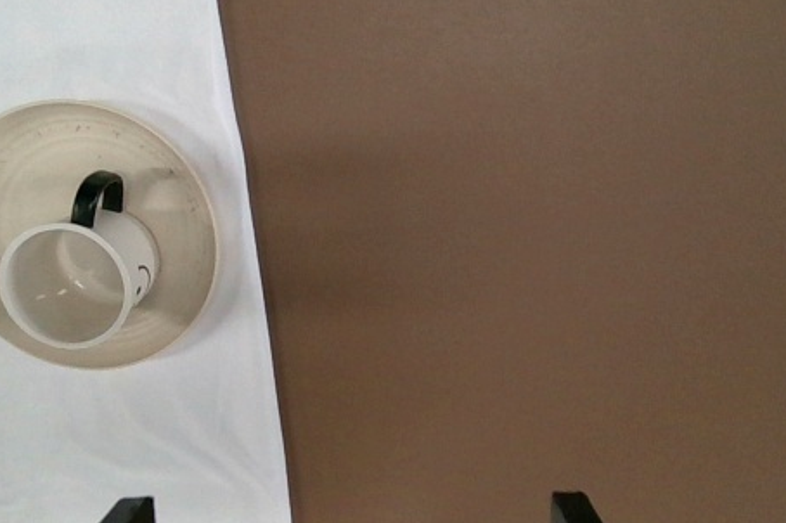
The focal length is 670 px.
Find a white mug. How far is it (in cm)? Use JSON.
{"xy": [73, 277], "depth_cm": 57.4}
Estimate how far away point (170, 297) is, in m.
0.576
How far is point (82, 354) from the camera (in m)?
0.580
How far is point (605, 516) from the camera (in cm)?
65.1
